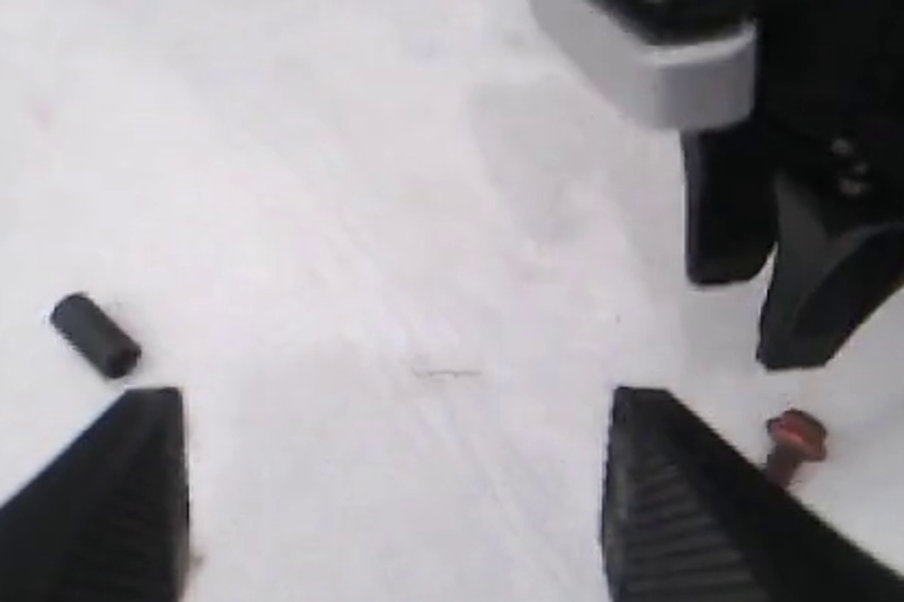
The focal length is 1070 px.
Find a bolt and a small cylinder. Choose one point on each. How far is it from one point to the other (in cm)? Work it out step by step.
Bolt: pixel (798, 435), depth ≈ 35.0 cm
Small cylinder: pixel (77, 318), depth ≈ 40.0 cm
Gap across the image ≈ 25.0 cm
Depth gap = 40.0 - 35.0 = 5.0 cm
Total distance = √(gap across the image² + depth gap²) = √(25.0² + 5.0²) = 25.5 cm
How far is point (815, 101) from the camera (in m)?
0.248
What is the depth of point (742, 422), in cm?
37.1
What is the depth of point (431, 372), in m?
0.392
